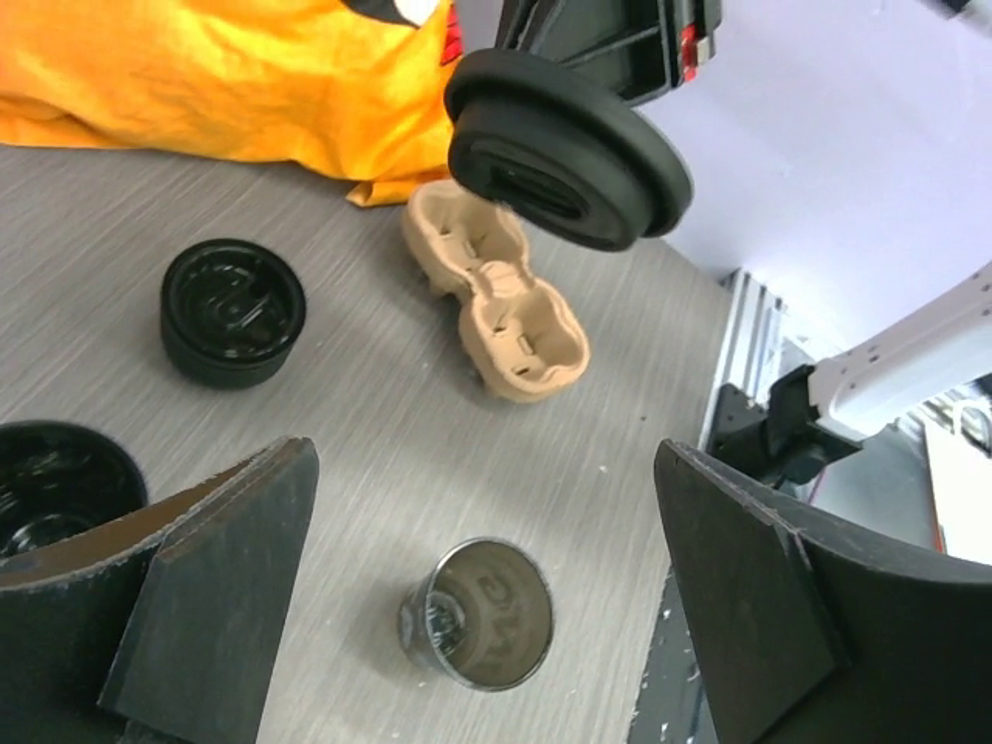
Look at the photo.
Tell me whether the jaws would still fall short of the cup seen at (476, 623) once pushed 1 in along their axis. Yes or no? yes
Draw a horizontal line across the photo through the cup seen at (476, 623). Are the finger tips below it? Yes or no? No.
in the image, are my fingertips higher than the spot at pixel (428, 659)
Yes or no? Yes.
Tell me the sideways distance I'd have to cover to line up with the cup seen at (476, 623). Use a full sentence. Measured left/right from the fingertips, the cup seen at (476, 623) sits 11 mm left.
